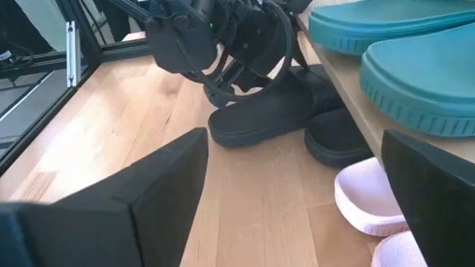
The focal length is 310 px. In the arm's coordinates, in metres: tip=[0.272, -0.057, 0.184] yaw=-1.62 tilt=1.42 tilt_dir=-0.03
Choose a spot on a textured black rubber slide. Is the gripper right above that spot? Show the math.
Textured black rubber slide: pixel (251, 121)
Spot straight below the gripper: below the picture
Gap right in the picture ≈ -0.048 m
Gap up in the picture ≈ 0.257 m
Picture right, in the arm's axes = (cos(yaw), sin(yaw)) = (cos(-1.62), sin(-1.62)) = (-0.049, -0.999)
Picture up, in the arm's axes = (-sin(yaw), cos(yaw)) = (0.999, -0.049)
Move = gap right × picture right + gap up × picture up = -0.048 × (-0.049, -0.999) + 0.257 × (0.999, -0.049) = (0.259, 0.035) m
New position = tip + move = (0.272, -0.057) + (0.259, 0.035) = (0.531, -0.022) m
Distance to move = √(0.259² + 0.035²) = 0.261 m
Lined up (within 0.02 m)? 0.261 ≥ 0.02, so no
